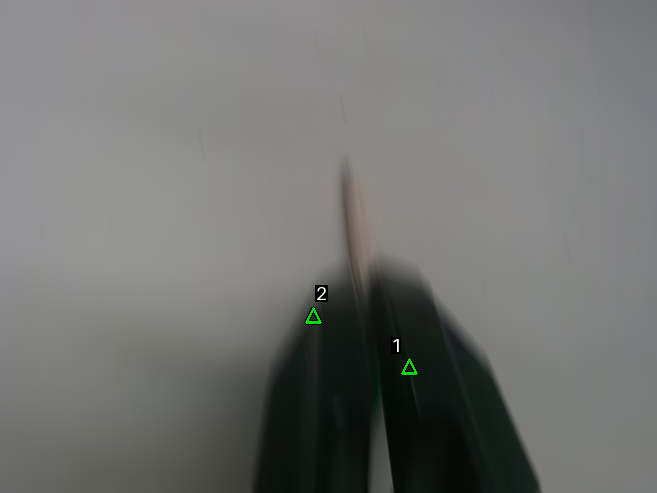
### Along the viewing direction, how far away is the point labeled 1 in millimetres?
It's roughly 62 mm from the lens.

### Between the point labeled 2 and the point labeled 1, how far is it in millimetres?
Straight line: 20 mm.

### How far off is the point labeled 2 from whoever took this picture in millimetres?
Around 74 mm.

